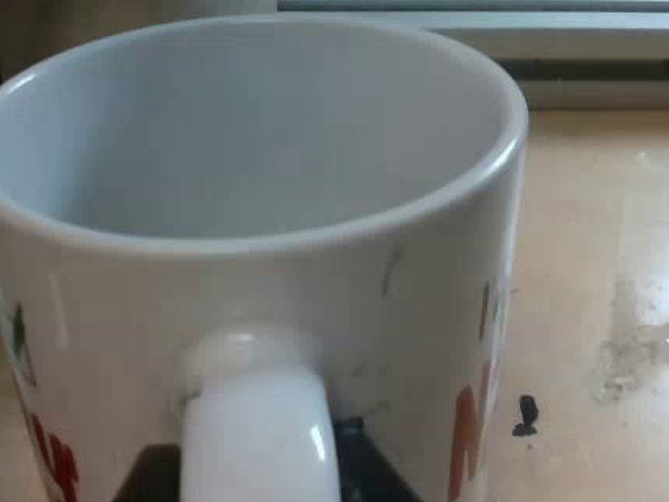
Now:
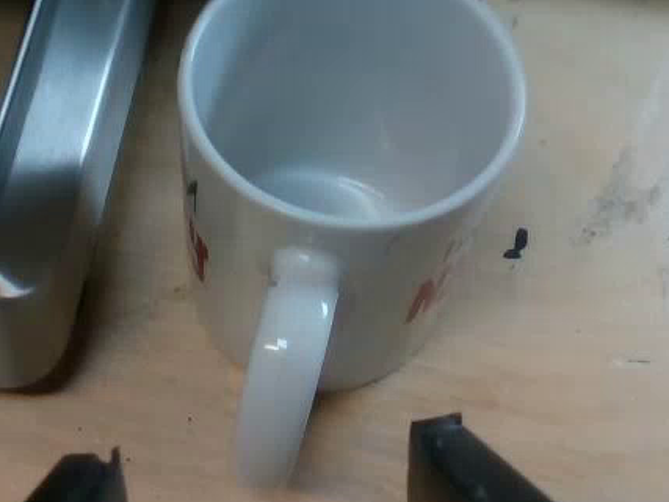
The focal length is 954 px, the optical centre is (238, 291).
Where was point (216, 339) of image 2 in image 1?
out of view
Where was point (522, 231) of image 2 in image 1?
[527, 399]
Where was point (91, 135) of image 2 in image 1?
out of view
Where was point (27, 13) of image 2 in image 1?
out of view
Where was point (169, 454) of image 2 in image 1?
out of view
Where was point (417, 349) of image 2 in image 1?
out of view
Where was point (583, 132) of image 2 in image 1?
[560, 273]
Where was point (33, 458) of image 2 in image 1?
out of view
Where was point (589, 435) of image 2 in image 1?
out of view
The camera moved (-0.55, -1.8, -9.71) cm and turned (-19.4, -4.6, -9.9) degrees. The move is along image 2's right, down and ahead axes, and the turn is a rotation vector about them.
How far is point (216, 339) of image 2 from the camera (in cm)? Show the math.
Match in image 1: out of view, so can't triangulate
Estimated depth ≈ 29.1 cm
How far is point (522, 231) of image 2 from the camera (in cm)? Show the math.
Match in image 1: (527, 399)
Lens distortion: small
Corrected for the turn = (527, 399) rotated by (19.4, 4.6, 9.9) degrees = (621, 130)
Parallax in y = 130 − 231 = -101 px
Pixels from centre = 130 − 291 = -161 px
Depth = (focal length × move down − pixels from centre × move ahead) ÷ parallax = (954 × (-1.8) − (-161) × (-9.71)) ÷ (-101) = (-1717.2 − 1563.31) ÷ (-101) = -3280.51 ÷ (-101) = 32.5 cm
